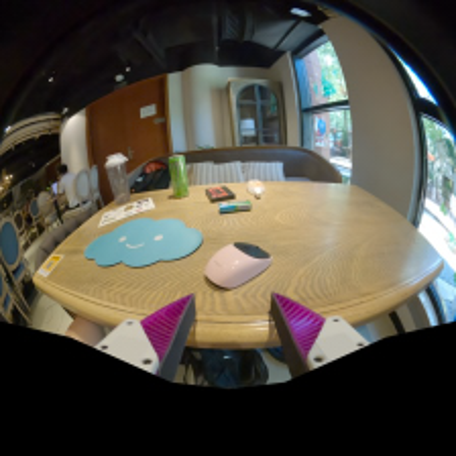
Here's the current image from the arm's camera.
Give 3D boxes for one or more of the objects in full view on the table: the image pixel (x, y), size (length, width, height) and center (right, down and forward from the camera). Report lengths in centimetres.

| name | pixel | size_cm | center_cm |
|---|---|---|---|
| pink computer mouse | [233, 265] | [9.3, 5.2, 3.4] | [1.5, 5.5, 25.9] |

